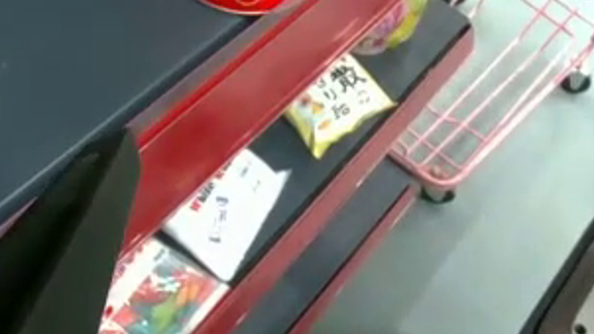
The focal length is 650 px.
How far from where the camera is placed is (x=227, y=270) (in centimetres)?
63.6

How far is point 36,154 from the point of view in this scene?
22.6cm

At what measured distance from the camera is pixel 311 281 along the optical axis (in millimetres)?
1114

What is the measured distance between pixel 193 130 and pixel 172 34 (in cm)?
4.0

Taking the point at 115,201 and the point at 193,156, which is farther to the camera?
the point at 193,156

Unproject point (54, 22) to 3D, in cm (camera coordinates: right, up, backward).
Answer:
(-9.3, 5.5, -25.6)

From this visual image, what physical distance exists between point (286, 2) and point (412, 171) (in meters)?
0.970

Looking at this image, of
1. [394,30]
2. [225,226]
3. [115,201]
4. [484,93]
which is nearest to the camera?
[115,201]

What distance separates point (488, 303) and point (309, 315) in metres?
0.439

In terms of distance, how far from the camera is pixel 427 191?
136.8 centimetres

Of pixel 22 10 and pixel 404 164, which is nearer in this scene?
pixel 22 10

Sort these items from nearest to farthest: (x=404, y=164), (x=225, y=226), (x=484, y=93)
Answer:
(x=225, y=226) → (x=404, y=164) → (x=484, y=93)

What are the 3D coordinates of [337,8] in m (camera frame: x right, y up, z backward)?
(0.019, 0.073, -0.302)

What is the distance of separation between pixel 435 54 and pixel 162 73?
2.111ft

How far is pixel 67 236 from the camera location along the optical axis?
0.319ft

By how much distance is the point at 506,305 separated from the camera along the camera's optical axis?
1314mm

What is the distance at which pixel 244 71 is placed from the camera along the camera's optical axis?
0.267 metres

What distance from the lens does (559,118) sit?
1578 millimetres

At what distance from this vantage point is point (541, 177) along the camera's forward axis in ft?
4.854

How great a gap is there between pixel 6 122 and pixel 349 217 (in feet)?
3.197

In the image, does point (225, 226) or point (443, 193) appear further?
point (443, 193)

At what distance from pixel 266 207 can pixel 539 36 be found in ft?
4.117

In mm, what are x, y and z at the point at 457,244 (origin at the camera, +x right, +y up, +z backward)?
(341, -168, -1357)
